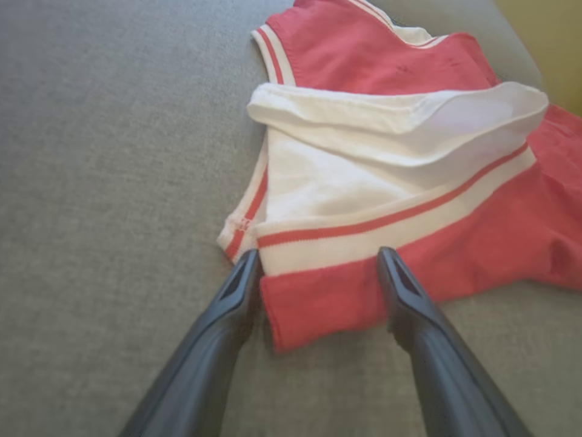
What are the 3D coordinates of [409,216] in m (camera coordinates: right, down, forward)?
(0.047, -0.001, 0.114)

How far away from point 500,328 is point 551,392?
0.035m

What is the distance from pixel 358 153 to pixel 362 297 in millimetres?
61

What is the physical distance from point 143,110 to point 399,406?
5.99 inches

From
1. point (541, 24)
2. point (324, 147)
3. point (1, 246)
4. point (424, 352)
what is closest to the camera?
point (424, 352)

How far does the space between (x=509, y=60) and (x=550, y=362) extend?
56.6cm

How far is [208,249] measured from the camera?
0.107 meters

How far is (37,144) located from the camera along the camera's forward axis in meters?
0.109

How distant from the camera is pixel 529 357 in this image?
0.123 metres

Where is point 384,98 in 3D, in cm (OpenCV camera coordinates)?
(4.4, -5.6, 13.4)

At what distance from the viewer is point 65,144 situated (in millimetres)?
113

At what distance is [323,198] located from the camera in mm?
110

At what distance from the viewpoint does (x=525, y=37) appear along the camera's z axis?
0.594m

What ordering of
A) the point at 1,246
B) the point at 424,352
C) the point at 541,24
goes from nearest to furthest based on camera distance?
the point at 424,352, the point at 1,246, the point at 541,24

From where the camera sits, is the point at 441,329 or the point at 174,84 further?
the point at 174,84

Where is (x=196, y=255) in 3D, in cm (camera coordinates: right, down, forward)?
(-3.2, 1.2, 10.5)

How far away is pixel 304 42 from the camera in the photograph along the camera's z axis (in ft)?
0.584

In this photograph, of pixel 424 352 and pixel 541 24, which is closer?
pixel 424 352

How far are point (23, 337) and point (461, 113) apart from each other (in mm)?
169

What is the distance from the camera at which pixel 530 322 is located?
0.131 metres

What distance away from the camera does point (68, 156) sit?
11.0 centimetres

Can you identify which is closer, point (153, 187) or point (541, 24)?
point (153, 187)

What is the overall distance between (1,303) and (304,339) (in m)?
0.085
